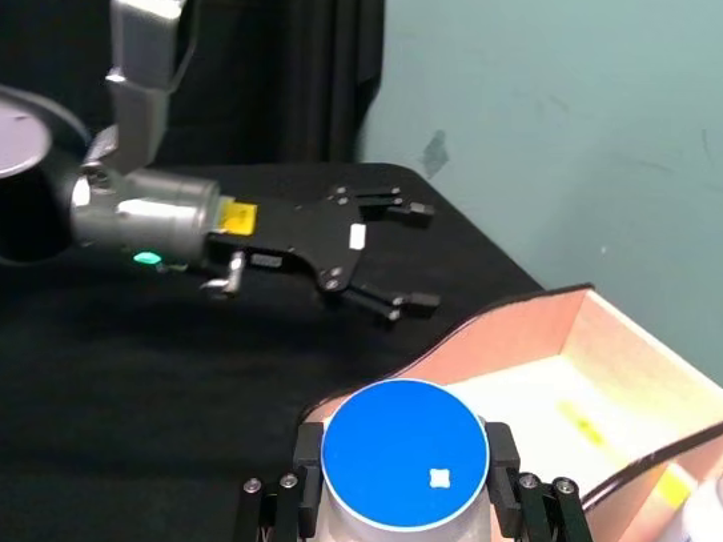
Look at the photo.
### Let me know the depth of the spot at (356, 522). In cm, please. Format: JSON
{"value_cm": 13}

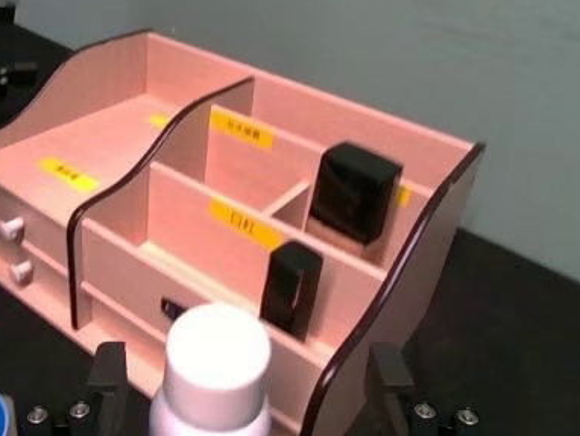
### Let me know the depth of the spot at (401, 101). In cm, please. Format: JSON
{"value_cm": 55}

